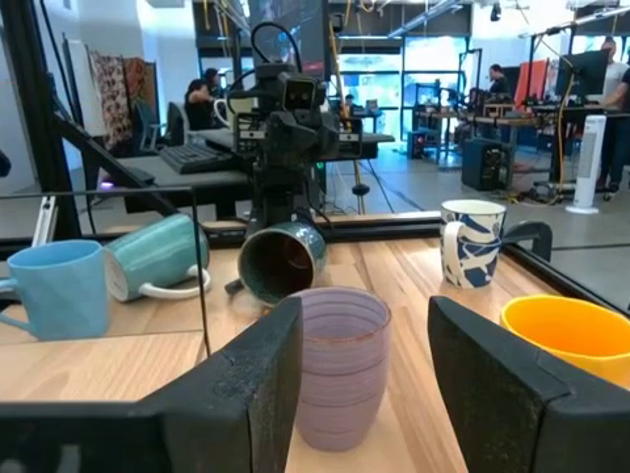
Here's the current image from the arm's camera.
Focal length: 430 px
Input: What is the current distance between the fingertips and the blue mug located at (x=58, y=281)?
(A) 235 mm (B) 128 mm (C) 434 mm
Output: (C) 434 mm
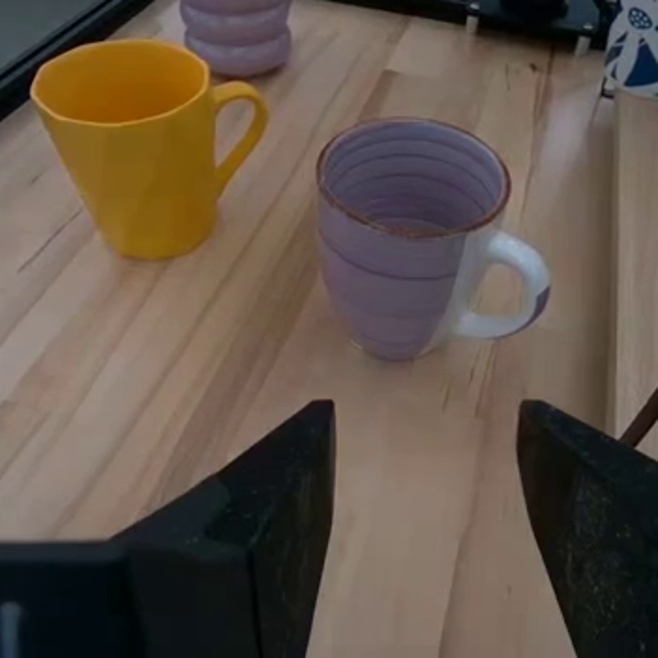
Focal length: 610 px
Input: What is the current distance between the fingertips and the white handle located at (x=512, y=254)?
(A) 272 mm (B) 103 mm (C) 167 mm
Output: (C) 167 mm
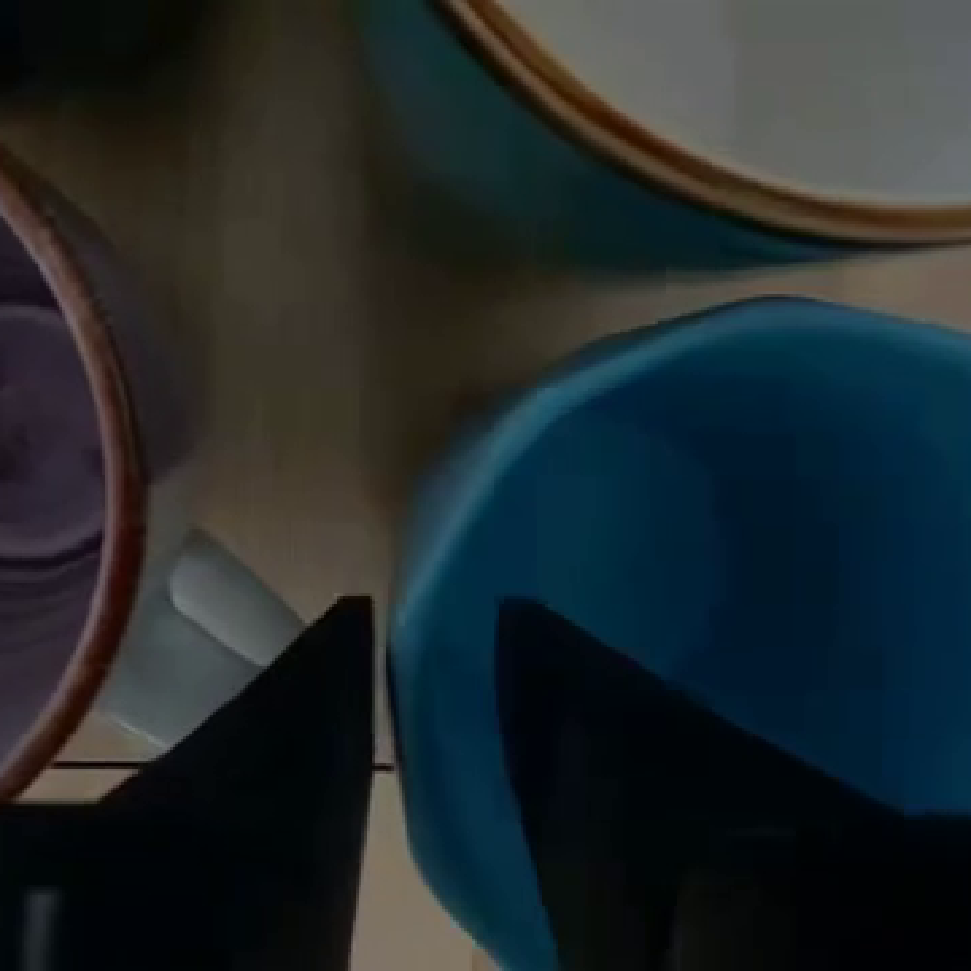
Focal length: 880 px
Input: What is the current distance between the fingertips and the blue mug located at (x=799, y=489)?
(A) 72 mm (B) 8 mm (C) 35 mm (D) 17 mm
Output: (A) 72 mm
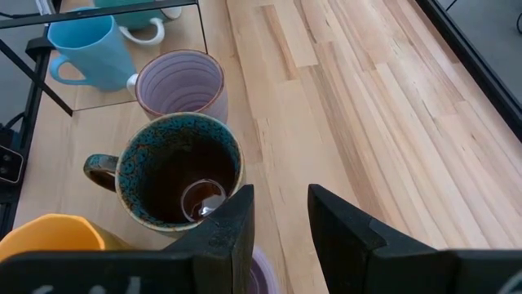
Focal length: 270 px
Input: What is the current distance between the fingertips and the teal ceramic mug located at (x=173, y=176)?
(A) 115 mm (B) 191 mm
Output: (B) 191 mm
